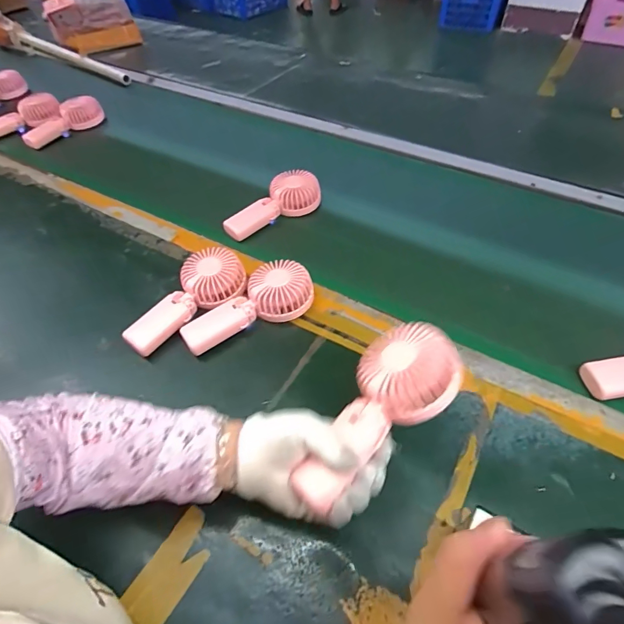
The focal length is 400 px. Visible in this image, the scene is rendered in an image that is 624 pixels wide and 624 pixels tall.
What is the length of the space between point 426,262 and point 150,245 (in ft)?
1.450

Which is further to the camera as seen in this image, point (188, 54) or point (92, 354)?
point (188, 54)

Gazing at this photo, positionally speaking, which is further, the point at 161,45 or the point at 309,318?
the point at 161,45

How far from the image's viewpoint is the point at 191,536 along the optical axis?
1.283ft

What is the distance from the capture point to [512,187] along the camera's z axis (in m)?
0.743

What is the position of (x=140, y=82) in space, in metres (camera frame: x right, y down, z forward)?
(-0.449, -0.602, 1.048)

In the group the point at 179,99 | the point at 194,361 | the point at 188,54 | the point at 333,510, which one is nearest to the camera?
the point at 333,510

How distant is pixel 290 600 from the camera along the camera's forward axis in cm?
35.8

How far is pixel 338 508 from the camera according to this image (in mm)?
340

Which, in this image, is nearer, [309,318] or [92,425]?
[92,425]

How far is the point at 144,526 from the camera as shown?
396 millimetres

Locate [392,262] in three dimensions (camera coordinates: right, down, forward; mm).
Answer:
(131, -81, 657)

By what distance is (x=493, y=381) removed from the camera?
1.619 feet

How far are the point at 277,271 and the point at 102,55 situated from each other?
1.092 m

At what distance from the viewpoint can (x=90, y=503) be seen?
370 mm

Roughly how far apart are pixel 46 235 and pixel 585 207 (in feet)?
3.018

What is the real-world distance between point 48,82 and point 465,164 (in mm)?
1170

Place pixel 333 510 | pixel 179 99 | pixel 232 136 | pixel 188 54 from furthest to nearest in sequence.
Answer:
pixel 188 54 > pixel 179 99 > pixel 232 136 > pixel 333 510

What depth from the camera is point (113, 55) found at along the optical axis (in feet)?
3.881

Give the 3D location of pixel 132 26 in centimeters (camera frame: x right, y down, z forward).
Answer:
(-52.5, -83.5, 116.5)

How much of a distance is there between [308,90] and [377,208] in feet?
1.682

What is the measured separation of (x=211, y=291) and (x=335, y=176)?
0.392 meters

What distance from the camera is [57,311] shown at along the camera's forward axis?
572 mm
